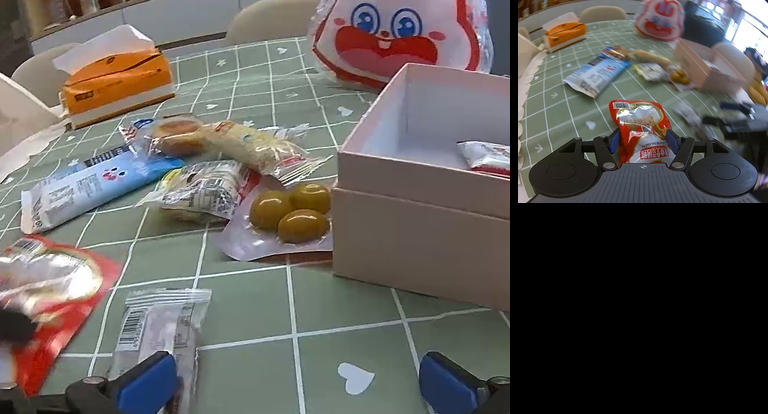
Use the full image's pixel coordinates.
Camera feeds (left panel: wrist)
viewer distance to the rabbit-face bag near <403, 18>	377mm
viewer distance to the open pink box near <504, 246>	140mm
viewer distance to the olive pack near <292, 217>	224mm
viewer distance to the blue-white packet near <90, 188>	309mm
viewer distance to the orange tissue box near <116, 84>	512mm
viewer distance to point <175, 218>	268mm
